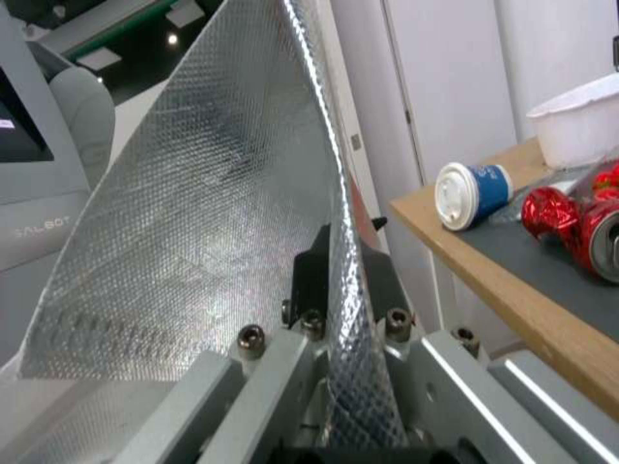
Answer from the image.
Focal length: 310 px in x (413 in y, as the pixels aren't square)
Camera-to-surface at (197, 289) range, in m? 0.184 m.
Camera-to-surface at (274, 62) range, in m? 0.150 m.
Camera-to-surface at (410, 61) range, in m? 1.185 m.
